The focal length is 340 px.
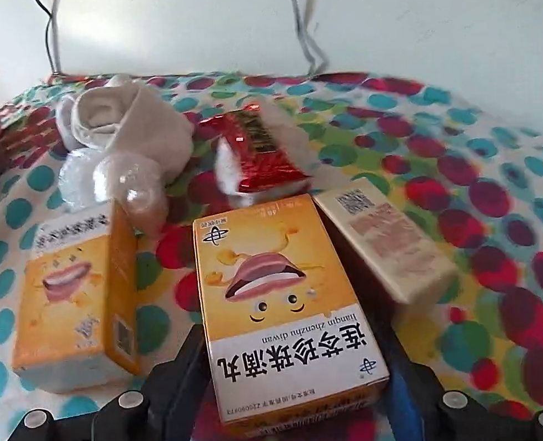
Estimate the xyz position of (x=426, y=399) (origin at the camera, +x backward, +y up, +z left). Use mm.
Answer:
(-70, -44, -38)

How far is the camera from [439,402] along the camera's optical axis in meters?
0.067

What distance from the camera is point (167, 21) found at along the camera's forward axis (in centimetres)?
30.6

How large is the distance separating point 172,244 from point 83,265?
0.175ft

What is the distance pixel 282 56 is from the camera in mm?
293

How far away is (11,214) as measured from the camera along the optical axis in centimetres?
20.4

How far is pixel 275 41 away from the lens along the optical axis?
286mm

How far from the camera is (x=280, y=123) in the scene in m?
0.183

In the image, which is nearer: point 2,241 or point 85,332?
point 85,332

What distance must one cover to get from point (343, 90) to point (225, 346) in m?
0.240

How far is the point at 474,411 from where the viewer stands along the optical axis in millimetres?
61

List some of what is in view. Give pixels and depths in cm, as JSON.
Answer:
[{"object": "rolled white sock", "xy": [125, 125], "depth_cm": 18.0}, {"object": "pale beige box", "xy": [387, 247], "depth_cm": 12.2}, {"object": "dotted worktop", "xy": [542, 313], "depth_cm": 11.9}, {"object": "red foil packet", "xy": [259, 146], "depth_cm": 14.8}]

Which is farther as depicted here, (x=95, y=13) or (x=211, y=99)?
(x=95, y=13)

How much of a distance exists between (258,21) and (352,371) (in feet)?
0.968

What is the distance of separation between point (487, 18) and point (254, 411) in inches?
11.38

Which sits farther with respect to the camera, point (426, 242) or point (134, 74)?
point (134, 74)

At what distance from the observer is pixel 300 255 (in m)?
0.120

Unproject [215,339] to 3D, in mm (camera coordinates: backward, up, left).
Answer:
(-102, -37, 18)
